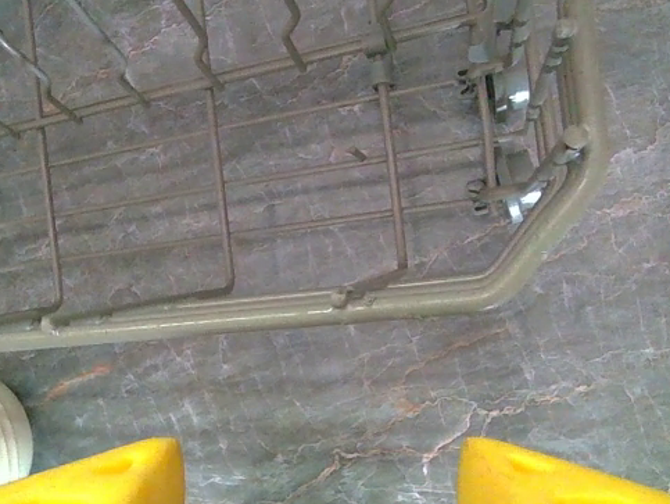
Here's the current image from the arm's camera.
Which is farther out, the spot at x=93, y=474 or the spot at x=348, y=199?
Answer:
The spot at x=348, y=199.
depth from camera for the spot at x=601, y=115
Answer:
Roughly 118 millimeters.
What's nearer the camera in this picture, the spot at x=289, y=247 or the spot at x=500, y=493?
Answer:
The spot at x=500, y=493.
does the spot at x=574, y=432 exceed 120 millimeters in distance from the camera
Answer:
Yes.
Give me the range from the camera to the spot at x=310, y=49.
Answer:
Roughly 298 millimeters.
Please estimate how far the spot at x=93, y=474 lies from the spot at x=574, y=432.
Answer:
Roughly 248 millimeters.
